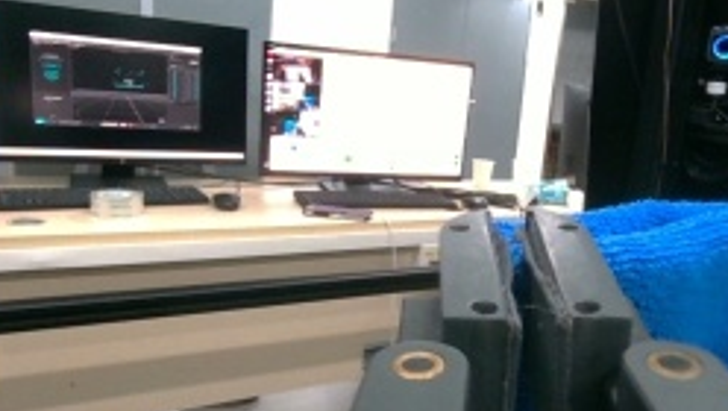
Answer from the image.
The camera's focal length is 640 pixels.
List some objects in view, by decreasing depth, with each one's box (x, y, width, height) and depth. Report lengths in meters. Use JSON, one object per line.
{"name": "black computer monitor", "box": [558, 82, 32, 106], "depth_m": 2.599}
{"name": "black computer monitor", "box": [261, 41, 215, 144], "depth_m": 1.778}
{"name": "black keyboard", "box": [294, 188, 164, 20], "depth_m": 1.667}
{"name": "black computer mouse", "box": [211, 191, 30, 20], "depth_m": 1.508}
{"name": "tape roll", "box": [91, 188, 53, 29], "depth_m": 1.317}

